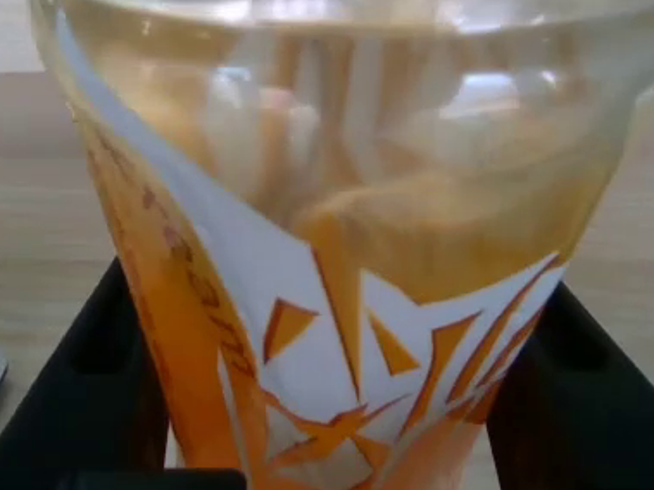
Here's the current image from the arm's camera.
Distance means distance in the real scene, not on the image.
Q: How far from pixel (653, 201) is pixel (628, 276)?
A: Pixel (628, 276) and pixel (653, 201) sit about 0.061 m from each other.
Q: How far from pixel (75, 278) is pixel (31, 90)?
A: Pixel (31, 90) and pixel (75, 278) sit about 0.219 m from each other.
Q: How far from pixel (653, 133) is pixel (616, 282)?
A: Pixel (616, 282) and pixel (653, 133) sit about 0.133 m from each other.
